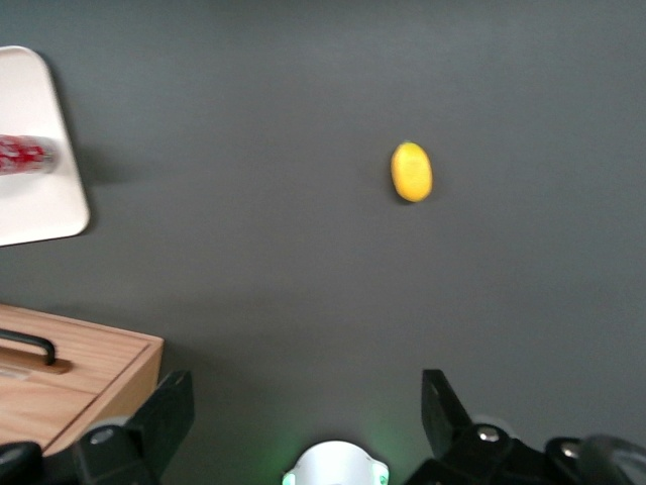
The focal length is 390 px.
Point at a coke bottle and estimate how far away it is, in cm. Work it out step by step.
Pixel: (22, 154)
Endpoints: (29, 136), (29, 172)
Apparent size = 172 − 136 = 36 px
True size ≈ 5.0 cm
Depth = focal length × true size / apparent size = 390 × 5.0 / 36 = 54.2 cm
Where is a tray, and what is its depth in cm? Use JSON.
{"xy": [30, 216], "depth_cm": 57.7}
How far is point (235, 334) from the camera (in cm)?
63.0
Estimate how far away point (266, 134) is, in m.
0.564
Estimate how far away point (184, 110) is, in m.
0.553
